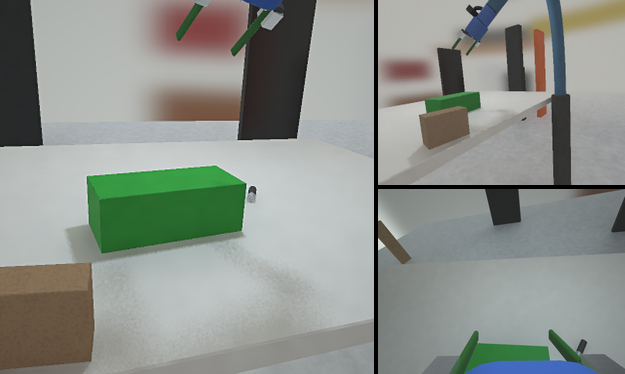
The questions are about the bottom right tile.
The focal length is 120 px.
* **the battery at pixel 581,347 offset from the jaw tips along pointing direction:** 7.1in
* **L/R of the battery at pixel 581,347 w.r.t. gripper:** Right
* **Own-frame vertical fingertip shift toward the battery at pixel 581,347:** Down
